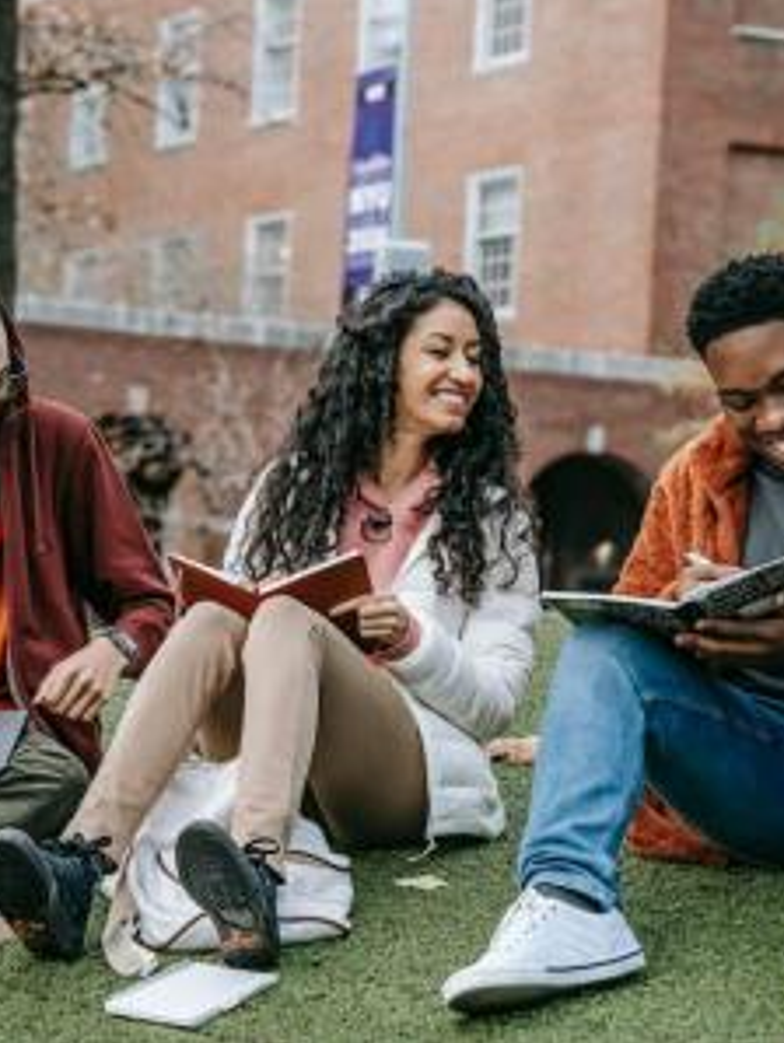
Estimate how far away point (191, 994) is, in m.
4.031
